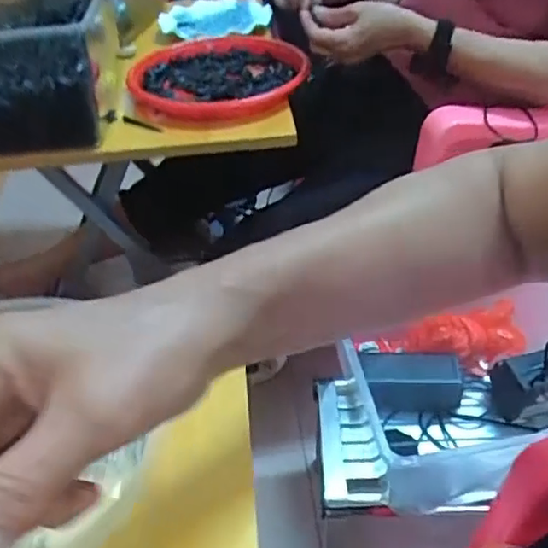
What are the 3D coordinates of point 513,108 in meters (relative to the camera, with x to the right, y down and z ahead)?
(0.293, -0.202, 0.727)

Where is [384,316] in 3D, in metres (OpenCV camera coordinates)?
(0.059, 0.023, 0.320)

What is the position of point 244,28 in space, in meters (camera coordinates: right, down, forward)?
(-0.047, -0.394, 0.957)

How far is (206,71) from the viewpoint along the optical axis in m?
0.839

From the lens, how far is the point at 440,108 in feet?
2.331

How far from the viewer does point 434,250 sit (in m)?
0.323

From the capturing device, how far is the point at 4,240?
1.373m

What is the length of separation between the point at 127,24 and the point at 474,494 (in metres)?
0.942

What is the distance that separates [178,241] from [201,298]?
3.467 feet

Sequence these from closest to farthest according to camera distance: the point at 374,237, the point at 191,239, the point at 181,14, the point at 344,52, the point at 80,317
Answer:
the point at 80,317 → the point at 374,237 → the point at 344,52 → the point at 181,14 → the point at 191,239

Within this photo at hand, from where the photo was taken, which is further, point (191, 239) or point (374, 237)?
point (191, 239)

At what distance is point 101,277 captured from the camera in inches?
45.59

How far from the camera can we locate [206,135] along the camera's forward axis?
0.712 meters

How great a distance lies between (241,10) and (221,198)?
14.16 inches

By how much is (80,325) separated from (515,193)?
0.242 metres

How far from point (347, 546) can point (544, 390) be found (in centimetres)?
34.5

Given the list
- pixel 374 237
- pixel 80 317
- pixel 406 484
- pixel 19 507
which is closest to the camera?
pixel 19 507

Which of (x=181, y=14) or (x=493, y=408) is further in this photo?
(x=181, y=14)

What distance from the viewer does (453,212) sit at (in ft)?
1.071

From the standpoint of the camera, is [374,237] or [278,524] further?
[278,524]

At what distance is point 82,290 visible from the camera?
45.77 inches

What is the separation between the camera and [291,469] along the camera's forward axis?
3.027 feet

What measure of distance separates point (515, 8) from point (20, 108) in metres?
0.623
